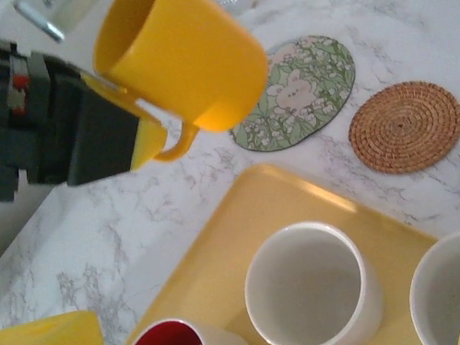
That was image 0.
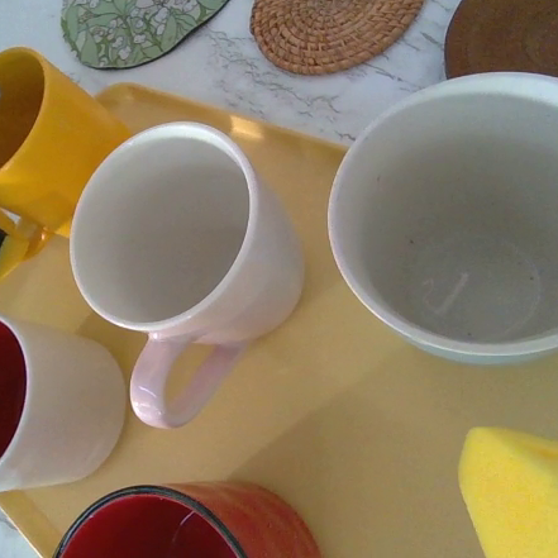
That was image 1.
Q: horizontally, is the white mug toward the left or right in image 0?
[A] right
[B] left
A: [A] right
